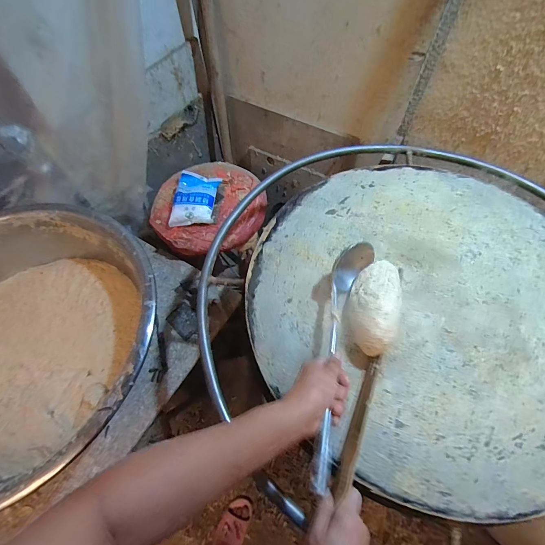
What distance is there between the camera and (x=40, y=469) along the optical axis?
47.0cm

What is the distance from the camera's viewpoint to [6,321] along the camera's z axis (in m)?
0.731

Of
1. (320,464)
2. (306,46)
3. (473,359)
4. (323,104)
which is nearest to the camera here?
(320,464)

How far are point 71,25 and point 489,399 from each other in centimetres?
108.5

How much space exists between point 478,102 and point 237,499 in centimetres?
140.9

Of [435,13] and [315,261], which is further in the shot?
[435,13]

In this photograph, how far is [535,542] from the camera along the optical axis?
67.9 cm

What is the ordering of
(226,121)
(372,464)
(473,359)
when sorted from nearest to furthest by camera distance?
(372,464) → (473,359) → (226,121)

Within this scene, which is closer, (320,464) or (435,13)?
(320,464)

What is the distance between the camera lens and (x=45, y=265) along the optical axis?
0.800 meters

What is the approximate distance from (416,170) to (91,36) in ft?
2.648

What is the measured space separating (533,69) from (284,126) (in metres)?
0.673

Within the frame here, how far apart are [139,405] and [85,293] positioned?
0.998 feet

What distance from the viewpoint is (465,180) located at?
2.261ft

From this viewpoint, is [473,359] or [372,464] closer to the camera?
[372,464]

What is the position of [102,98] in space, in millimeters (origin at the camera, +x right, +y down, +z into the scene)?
(-433, -441, 785)

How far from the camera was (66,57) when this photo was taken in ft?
2.280

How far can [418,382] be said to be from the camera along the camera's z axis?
47.6 centimetres

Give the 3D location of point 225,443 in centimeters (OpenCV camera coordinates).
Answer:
(-4.8, 17.7, 32.1)

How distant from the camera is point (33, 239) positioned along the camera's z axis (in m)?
0.761

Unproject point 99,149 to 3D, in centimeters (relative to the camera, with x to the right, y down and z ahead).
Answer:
(-47.4, -33.7, 84.9)

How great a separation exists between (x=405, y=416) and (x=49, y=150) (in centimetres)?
94.7

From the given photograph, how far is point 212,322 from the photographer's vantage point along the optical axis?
0.743 meters
